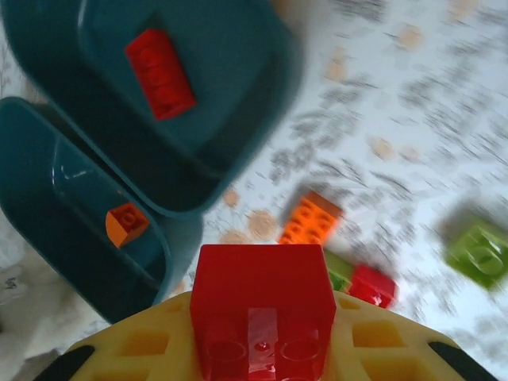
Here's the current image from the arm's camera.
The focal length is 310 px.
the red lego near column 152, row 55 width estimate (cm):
3.8
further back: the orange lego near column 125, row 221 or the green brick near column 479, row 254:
orange lego
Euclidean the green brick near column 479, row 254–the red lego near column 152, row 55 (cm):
26.9
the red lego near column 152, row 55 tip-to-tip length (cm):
6.7
